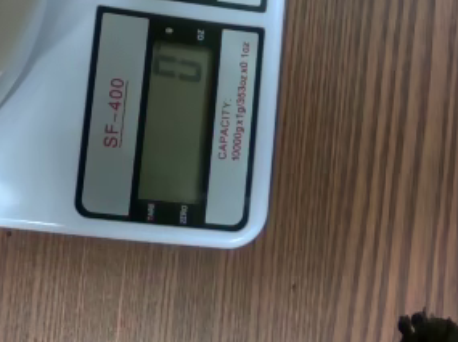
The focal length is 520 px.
Could you tell me whether the display at (179, 124) would fit into a gap 1.8 inches wide?
=> yes
Compute the real length of the display at (179, 124). (in inches)
=> roughly 2.0 inches
